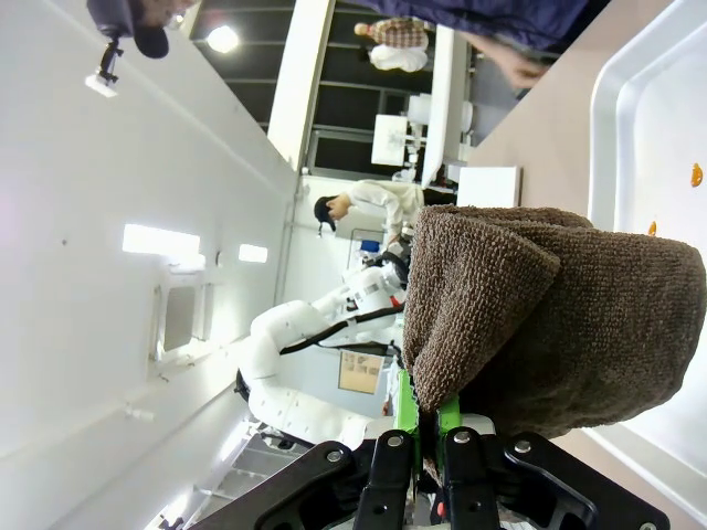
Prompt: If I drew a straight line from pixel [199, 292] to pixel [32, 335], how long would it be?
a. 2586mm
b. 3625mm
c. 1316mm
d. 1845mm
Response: d.

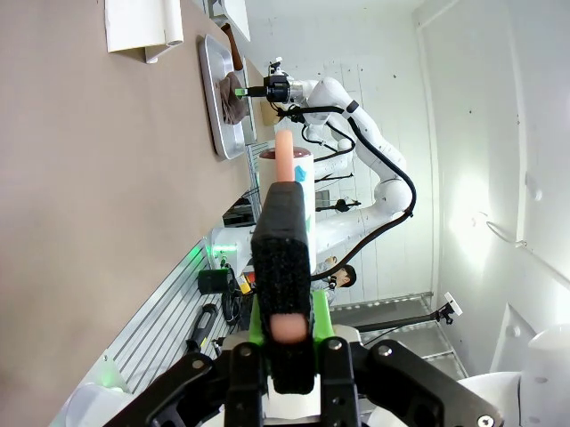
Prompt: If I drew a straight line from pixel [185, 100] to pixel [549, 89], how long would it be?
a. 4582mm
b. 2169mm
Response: b.

